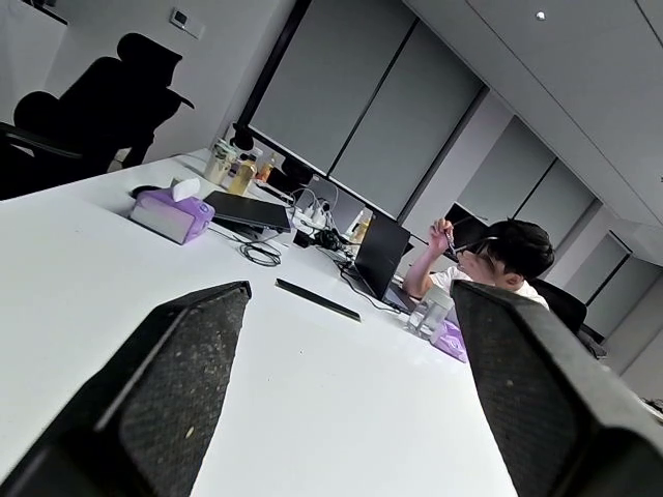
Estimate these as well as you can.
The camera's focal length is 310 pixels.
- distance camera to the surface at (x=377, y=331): 0.74 m
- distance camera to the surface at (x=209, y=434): 0.08 m
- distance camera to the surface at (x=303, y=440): 0.32 m
